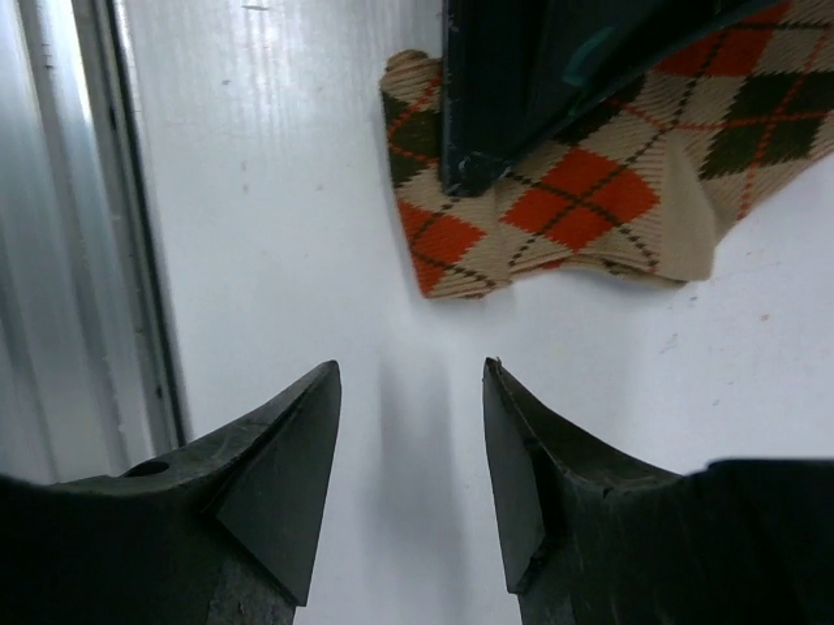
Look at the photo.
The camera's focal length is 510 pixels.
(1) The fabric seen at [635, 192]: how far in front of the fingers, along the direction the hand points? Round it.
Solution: That'd be 6 centimetres.
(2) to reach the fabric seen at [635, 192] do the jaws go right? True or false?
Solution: true
